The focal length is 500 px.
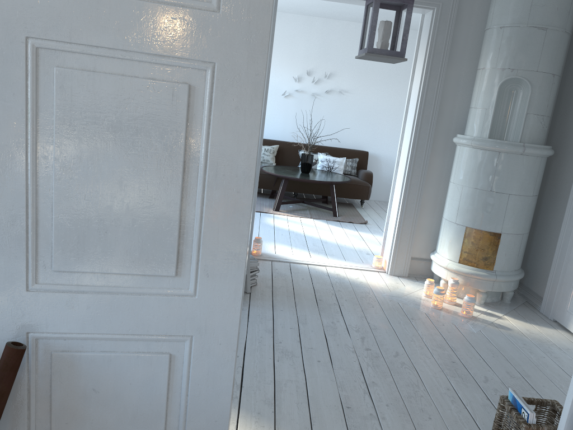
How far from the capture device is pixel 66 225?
1221 millimetres

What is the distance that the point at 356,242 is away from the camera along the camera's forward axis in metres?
5.64

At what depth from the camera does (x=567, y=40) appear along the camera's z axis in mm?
3749

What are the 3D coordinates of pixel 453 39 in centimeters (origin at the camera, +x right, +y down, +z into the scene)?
(141, -156, 418)

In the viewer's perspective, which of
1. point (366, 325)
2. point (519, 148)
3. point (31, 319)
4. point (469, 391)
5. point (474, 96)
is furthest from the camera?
point (474, 96)

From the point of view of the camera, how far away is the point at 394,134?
8.31 meters

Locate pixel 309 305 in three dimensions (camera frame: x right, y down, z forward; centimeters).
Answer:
(17, 60, 367)

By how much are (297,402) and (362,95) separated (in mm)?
6533

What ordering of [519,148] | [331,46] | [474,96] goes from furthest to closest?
1. [331,46]
2. [474,96]
3. [519,148]

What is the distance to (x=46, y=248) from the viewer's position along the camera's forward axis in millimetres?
1232

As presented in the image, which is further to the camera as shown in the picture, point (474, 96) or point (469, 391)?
point (474, 96)

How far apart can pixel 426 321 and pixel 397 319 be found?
229mm

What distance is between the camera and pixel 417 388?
2713mm

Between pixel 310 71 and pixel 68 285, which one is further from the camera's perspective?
pixel 310 71

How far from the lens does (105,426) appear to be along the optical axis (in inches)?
54.1

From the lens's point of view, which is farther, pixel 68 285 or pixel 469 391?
pixel 469 391

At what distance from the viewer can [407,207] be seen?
14.6 ft

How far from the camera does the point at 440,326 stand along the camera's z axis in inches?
141

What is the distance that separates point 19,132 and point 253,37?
59 cm

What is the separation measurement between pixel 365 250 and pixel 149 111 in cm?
435

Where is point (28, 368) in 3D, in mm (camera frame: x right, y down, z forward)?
(-673, 378, 1297)

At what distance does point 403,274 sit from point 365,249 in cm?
83

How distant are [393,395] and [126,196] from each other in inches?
76.4
